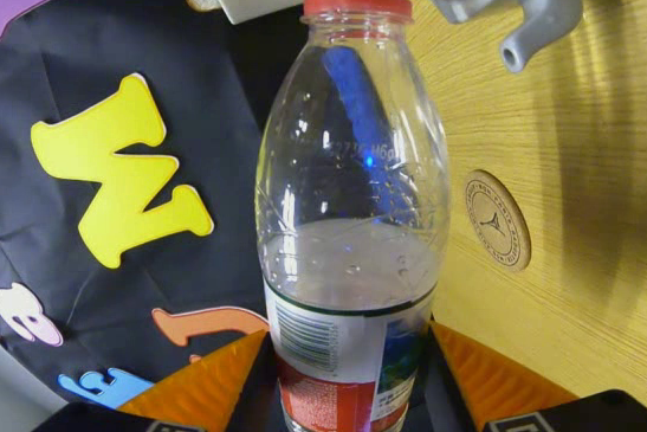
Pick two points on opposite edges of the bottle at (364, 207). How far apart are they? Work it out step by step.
Physical size ≈ 5.5 cm
Opposite edges: (256, 207), (448, 207)
Size in the image = 448 - 256 = 192 px
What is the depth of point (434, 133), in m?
0.105
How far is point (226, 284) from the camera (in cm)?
66.3
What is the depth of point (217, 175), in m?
0.609
